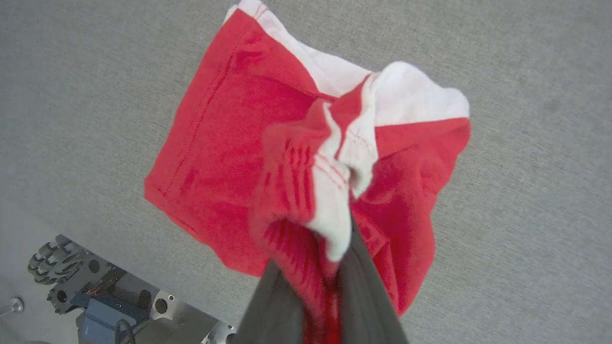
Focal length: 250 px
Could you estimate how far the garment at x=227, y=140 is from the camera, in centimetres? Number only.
17.0
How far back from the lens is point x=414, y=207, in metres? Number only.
0.126
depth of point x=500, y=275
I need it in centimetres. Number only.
15.9
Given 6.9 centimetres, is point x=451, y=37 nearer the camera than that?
no
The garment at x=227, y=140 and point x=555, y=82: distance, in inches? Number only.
8.6
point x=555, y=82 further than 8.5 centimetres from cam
yes
